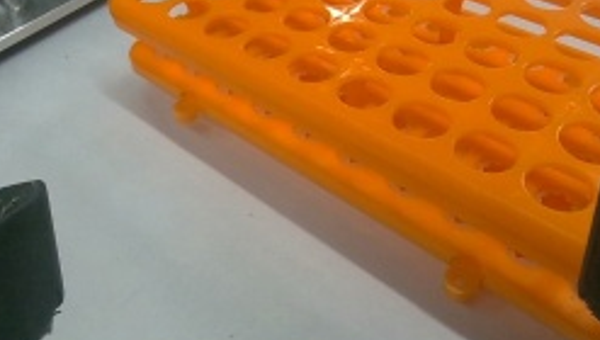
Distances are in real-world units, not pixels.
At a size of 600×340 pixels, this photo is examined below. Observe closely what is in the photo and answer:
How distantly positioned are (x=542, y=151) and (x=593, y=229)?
83mm

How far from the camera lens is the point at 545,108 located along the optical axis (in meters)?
0.172

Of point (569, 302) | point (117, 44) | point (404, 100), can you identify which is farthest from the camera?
point (117, 44)

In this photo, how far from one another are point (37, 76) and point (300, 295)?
192 millimetres

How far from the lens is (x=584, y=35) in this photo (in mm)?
198

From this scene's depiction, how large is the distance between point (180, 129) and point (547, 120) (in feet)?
0.502

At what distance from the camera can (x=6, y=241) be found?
0.235 ft

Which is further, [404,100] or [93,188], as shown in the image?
[93,188]

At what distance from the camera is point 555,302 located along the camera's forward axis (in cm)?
15.4

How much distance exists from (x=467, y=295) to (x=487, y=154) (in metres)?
0.045

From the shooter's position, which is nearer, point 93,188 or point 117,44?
point 93,188

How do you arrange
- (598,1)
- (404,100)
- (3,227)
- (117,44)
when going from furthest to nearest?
1. (117,44)
2. (598,1)
3. (404,100)
4. (3,227)

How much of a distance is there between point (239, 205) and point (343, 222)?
4.3cm

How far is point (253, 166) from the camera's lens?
227mm

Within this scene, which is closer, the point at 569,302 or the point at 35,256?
the point at 35,256

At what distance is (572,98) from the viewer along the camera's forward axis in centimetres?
17.5

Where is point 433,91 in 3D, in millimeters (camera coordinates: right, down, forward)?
(44, -26, 180)

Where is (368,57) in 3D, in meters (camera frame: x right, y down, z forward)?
(0.024, -0.040, 0.194)

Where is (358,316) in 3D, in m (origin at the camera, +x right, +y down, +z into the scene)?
(0.020, 0.050, 0.178)

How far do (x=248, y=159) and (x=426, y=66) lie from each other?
3.30 inches

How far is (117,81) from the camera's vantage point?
0.891ft

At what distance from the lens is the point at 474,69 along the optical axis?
186 mm

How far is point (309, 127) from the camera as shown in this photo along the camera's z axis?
18.2 cm
